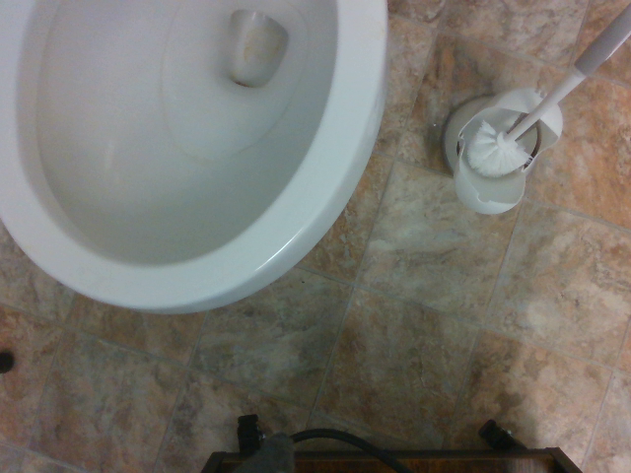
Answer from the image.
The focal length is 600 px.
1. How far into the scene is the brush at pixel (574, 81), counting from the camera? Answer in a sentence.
From the viewpoint of this photo, the brush at pixel (574, 81) is 56.7 centimetres away.
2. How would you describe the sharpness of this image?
Slightly soft and grainy
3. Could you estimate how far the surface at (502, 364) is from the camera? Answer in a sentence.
Relative to the camera, the surface at (502, 364) sits at a depth of 88.1 centimetres.
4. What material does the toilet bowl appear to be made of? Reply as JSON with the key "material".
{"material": "porcelain"}
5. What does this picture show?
A bathroom floor with brown and grey stone-look tiles is seen from above, with a white toilet bowl at the upper left, a white brush in a holder at the upper right, and part of a dark device at the bottom edge.
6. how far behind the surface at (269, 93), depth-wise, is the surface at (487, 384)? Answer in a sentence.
The additional distance from the camera to the surface at (487, 384), beyond the surface at (269, 93), is 14.8 centimetres.
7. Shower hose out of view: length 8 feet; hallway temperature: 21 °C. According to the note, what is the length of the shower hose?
8 feet
